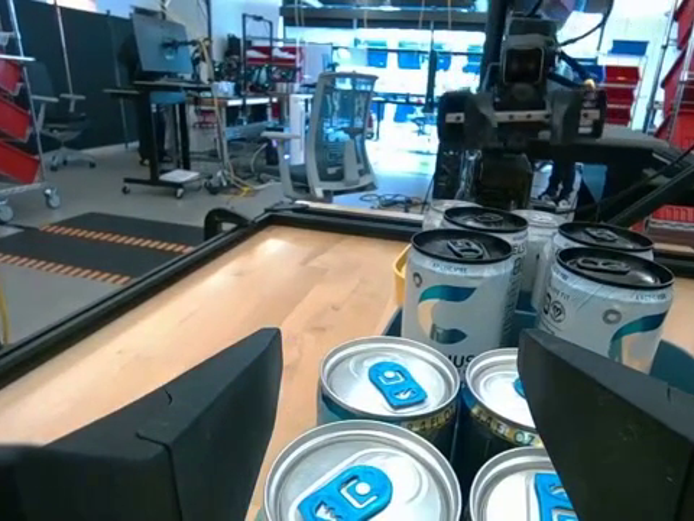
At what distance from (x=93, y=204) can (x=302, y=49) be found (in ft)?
7.035

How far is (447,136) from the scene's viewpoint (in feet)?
1.830

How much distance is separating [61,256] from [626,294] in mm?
3144

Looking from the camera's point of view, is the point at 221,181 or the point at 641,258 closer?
the point at 641,258

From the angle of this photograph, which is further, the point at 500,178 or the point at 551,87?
the point at 500,178

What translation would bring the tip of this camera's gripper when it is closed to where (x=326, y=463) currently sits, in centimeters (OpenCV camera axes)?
(-2.1, 3.6, 2.0)

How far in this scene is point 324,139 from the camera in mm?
2346

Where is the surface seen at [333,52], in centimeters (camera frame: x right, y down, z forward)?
(-11.2, -176.3, 399.4)

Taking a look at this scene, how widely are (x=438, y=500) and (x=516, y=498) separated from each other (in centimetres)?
2.8

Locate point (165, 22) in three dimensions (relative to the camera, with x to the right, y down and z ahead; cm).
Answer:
(-146.4, -192.5, 384.8)

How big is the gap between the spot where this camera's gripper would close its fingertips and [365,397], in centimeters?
5.7

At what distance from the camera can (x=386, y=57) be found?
12.700ft

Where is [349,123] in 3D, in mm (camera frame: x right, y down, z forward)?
(14, -688, 2369)

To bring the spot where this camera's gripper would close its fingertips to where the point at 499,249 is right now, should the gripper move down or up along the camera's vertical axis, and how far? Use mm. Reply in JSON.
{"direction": "up", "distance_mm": 26}

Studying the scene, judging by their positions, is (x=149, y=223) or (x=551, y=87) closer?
(x=551, y=87)

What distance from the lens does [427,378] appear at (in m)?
0.168

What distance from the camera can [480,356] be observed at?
0.183 metres

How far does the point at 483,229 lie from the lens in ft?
0.890

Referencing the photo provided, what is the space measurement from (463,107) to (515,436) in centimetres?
46.2

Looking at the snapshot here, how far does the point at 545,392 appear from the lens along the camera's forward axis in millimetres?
91

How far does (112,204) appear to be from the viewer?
3.832 metres

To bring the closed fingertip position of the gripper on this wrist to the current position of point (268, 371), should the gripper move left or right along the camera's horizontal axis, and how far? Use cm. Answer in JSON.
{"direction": "left", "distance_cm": 3.0}

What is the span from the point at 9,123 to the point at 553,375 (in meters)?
4.429

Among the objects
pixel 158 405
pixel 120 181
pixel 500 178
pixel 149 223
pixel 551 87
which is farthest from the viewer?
pixel 120 181

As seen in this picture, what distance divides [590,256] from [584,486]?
194 mm

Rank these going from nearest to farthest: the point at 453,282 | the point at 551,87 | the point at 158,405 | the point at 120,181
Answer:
the point at 158,405 < the point at 453,282 < the point at 551,87 < the point at 120,181

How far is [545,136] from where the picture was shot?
0.542m
